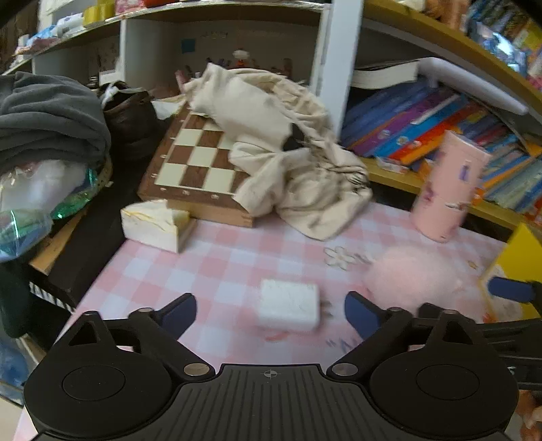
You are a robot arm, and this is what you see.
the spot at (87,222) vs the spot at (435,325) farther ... The spot at (87,222).
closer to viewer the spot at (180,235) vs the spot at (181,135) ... The spot at (180,235).
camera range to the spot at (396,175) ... 412 mm.
